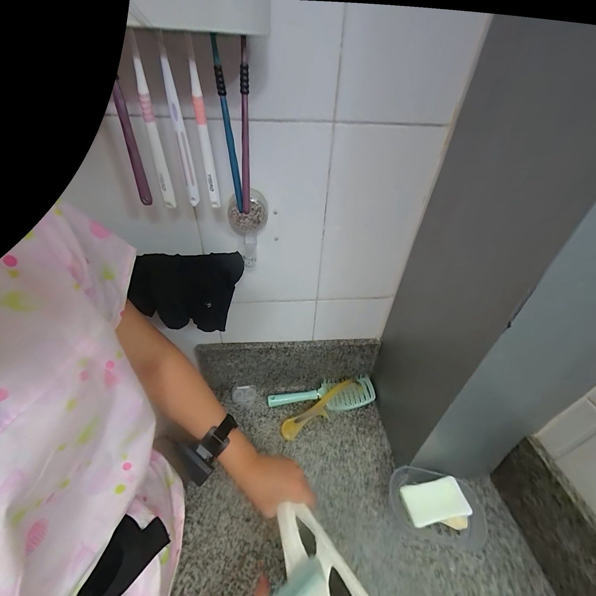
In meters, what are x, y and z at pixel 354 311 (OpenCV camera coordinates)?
(0.120, 0.028, 0.570)

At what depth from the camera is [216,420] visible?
41.7cm

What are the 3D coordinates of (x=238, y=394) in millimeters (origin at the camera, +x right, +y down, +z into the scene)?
(-141, 228, 642)

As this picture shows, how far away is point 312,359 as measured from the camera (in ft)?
2.038

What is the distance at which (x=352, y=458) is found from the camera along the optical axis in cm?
55.5

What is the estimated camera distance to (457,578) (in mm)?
428

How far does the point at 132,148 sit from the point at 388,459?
2.205 feet

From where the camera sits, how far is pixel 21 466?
176mm

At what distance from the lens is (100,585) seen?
0.244m

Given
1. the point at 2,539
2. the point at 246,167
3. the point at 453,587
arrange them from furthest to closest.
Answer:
the point at 453,587
the point at 246,167
the point at 2,539

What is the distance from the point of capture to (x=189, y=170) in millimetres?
319

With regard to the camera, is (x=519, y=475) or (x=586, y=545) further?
(x=519, y=475)

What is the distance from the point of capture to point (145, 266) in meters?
0.399

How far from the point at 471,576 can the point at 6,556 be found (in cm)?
59.9

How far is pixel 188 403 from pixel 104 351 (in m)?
0.196

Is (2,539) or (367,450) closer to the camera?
(2,539)

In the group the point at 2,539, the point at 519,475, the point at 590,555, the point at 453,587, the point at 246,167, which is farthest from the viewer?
the point at 519,475

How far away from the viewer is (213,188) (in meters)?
0.328

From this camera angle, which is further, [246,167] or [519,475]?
[519,475]

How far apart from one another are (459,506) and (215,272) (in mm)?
549

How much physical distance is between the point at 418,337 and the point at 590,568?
0.379 metres

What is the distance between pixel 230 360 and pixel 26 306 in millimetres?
418

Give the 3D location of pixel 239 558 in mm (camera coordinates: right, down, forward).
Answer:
(-92, 414, 431)
